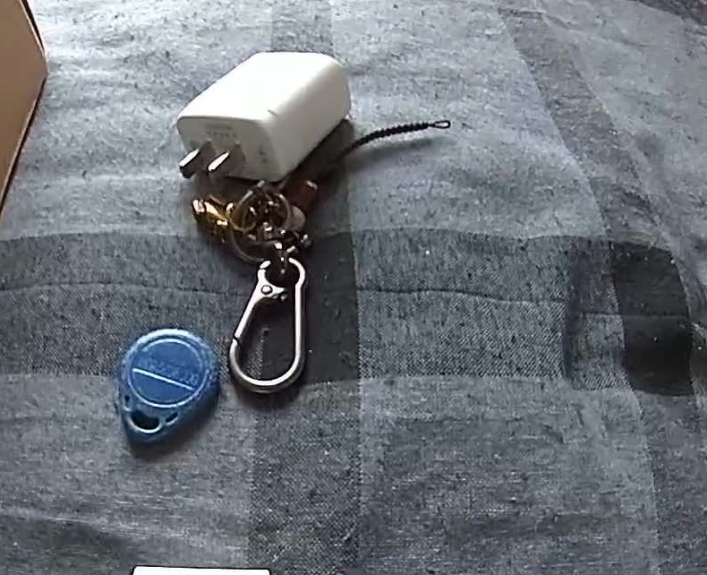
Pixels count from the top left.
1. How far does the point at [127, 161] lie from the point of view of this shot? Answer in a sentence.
The z-distance from the camera to the point at [127, 161] is 18.7 centimeters.
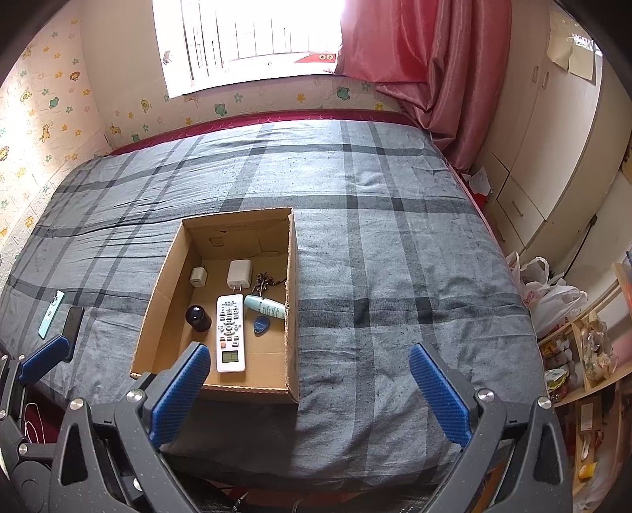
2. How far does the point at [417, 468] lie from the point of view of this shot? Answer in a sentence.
The z-distance from the camera to the point at [417, 468] is 24.0 centimeters.
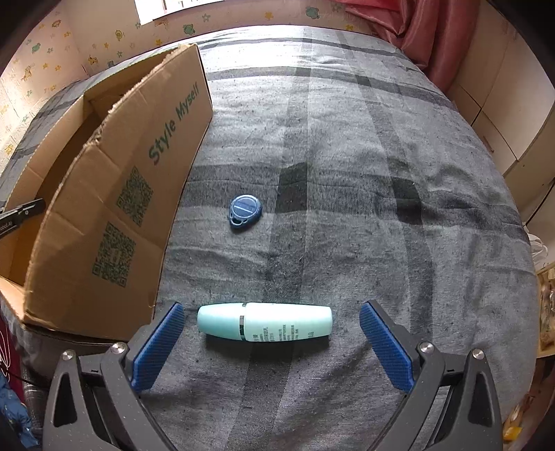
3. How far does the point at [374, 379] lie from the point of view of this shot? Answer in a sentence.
The z-distance from the camera to the point at [374, 379] is 11.4 centimeters.
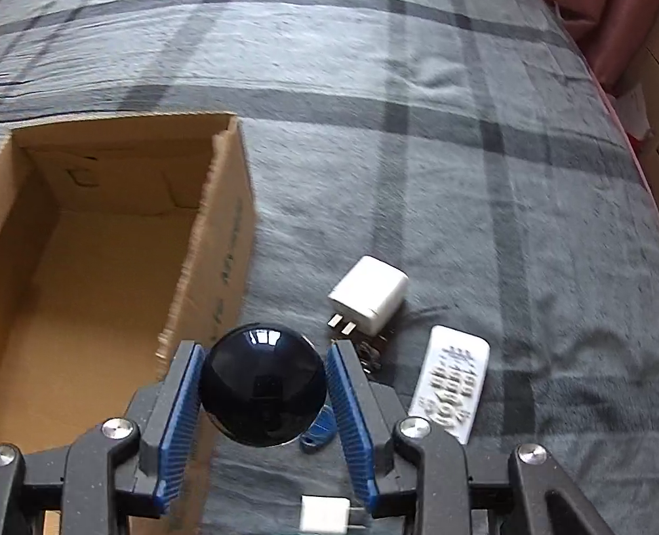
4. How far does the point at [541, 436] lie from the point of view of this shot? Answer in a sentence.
The z-distance from the camera to the point at [541, 436] is 26.5 centimeters.
